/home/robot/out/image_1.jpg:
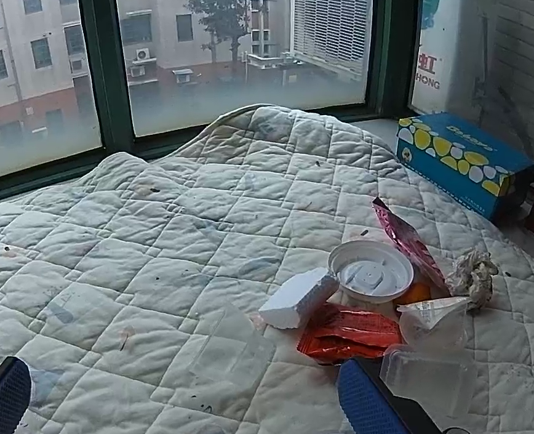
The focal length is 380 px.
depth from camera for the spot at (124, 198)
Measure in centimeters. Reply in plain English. Its depth is about 49.6 centimeters.
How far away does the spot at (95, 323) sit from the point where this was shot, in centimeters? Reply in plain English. 32.5 centimeters.
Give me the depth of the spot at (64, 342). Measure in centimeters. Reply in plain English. I'd say 30.2 centimeters.
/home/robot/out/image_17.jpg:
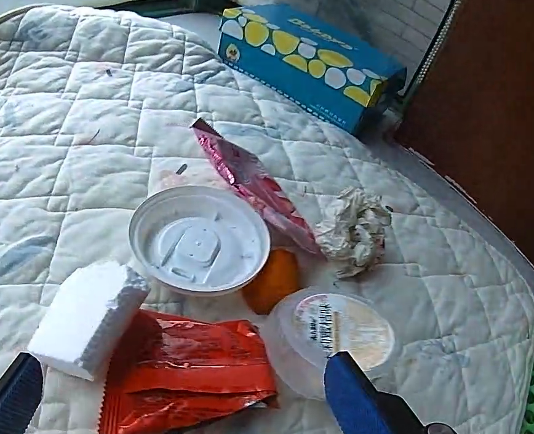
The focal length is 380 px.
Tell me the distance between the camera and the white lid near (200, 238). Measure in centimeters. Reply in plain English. 26.2 centimeters, roughly.
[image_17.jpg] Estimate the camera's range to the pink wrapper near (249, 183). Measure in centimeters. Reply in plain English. Looks like 29.2 centimeters.
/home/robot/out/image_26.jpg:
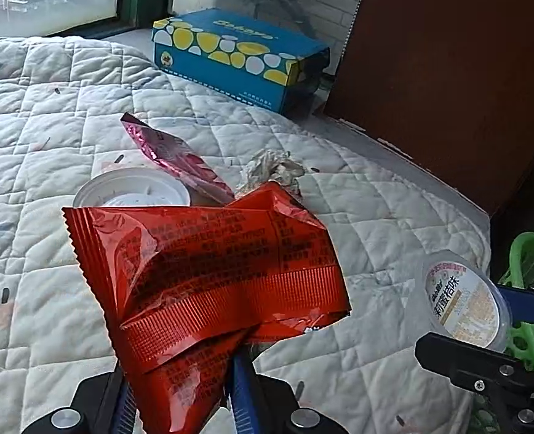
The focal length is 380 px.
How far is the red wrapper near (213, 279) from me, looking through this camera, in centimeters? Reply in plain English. 11.5 centimeters.
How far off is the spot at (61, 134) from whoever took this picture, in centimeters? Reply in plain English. Somewhere near 36.2 centimeters.
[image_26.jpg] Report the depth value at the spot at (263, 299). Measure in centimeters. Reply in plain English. About 11.9 centimeters.
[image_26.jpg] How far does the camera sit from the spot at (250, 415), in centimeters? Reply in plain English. Roughly 8.2 centimeters.
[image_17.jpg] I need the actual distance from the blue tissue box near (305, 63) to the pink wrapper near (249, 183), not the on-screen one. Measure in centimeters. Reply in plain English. Around 21.6 centimeters, point to point.
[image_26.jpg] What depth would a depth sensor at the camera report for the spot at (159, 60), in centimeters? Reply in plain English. It's roughly 52.9 centimeters from the lens.
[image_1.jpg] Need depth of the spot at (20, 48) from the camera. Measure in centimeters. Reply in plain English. Its depth is about 45.5 centimeters.
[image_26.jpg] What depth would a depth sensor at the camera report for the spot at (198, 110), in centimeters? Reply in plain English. Maybe 45.7 centimeters.
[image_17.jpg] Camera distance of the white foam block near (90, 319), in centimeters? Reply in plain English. 16.0 centimeters, roughly.
